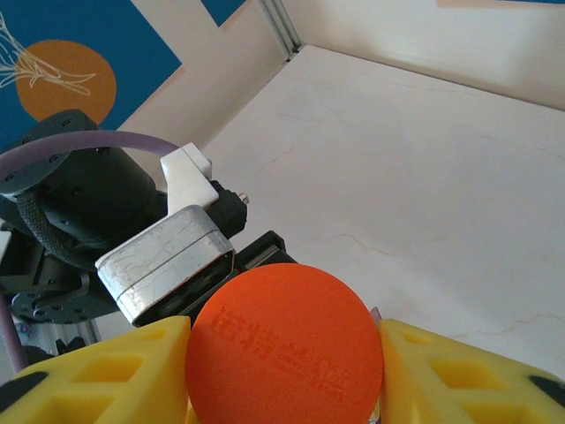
Which one is closer to the lens, the surface at (82,323) or the surface at (533,361), in this image?
(A) the surface at (533,361)
(B) the surface at (82,323)
-> A
Is the surface at (96,191) nearer to the camera than the surface at (185,382), or the other way round?
(A) the surface at (185,382)
(B) the surface at (96,191)
-> A
Compute the norm of the vector from the surface at (221,384) to the surface at (333,380).
(A) 0.6 inches
(B) 1.0 inches
-> B
What's the camera's distance to the surface at (221,384)?
(A) 3.1 inches
(B) 5.5 inches
-> A
